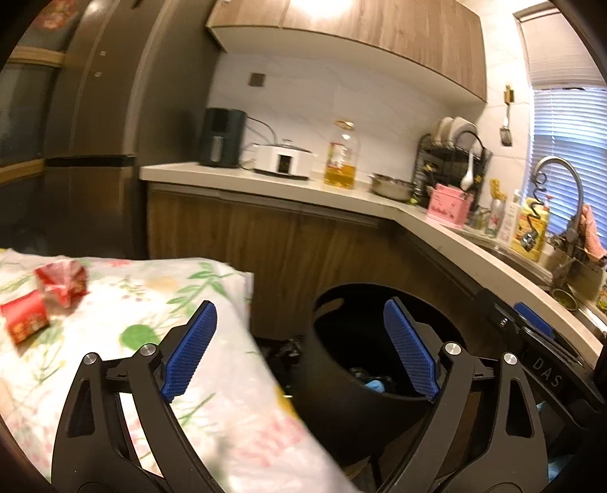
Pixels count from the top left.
> Based on this photo, what's the distance between point (x=258, y=163) and point (x=420, y=301) in inches? Leave out the unit.
35.2
> Based on this photo, what's the distance between point (x=168, y=245) and point (x=287, y=88) in inches? Leave out the unit.
40.8
> Based on this photo, what's the distance between point (x=499, y=242) and point (x=308, y=64) in inches? Leave out the unit.
53.2
